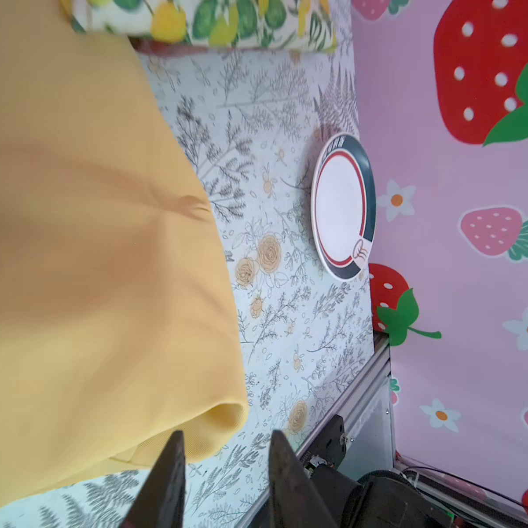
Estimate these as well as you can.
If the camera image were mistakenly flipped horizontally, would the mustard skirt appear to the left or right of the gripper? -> right
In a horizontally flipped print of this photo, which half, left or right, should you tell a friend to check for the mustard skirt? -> right
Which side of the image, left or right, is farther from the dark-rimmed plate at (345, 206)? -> left
